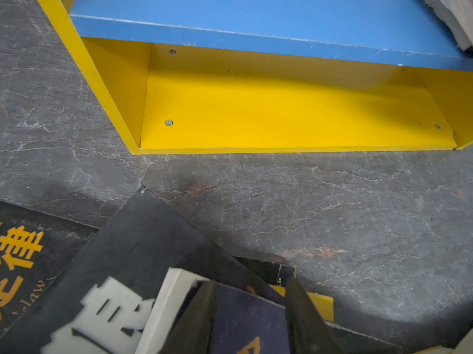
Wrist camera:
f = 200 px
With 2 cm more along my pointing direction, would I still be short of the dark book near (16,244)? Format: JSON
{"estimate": true}
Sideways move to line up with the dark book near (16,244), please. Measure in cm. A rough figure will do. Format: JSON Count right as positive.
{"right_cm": -18}
